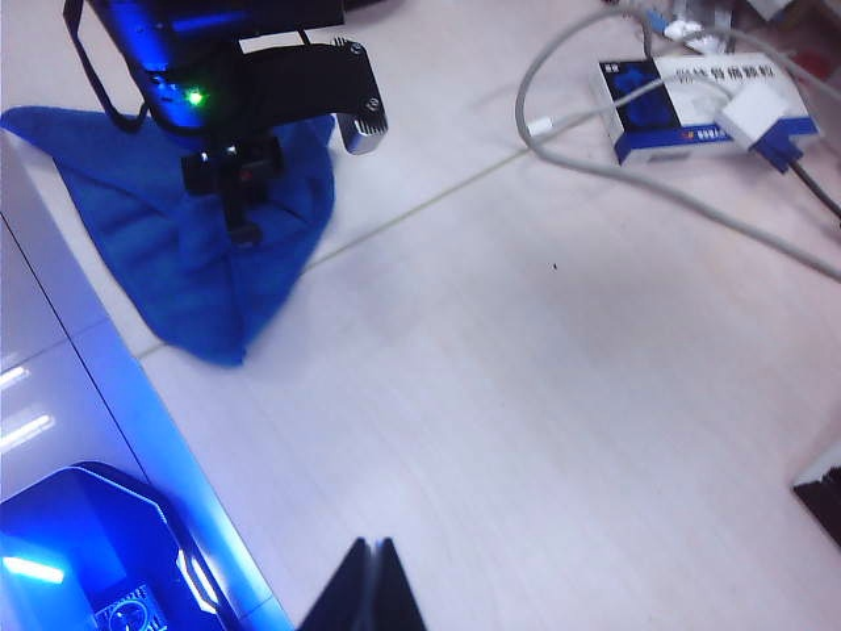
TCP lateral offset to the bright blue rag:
Left 15 cm.
